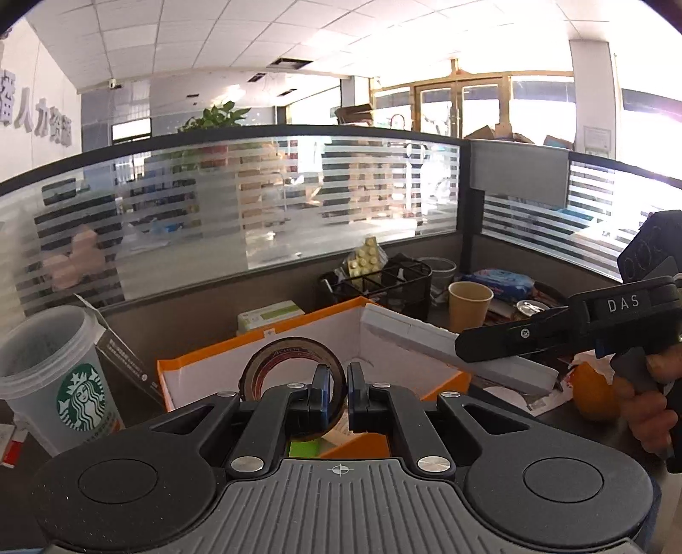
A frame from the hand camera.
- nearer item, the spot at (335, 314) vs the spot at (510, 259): the spot at (335, 314)
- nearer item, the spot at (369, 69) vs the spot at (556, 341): the spot at (556, 341)
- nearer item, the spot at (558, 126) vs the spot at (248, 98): the spot at (558, 126)
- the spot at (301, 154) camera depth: 457 millimetres
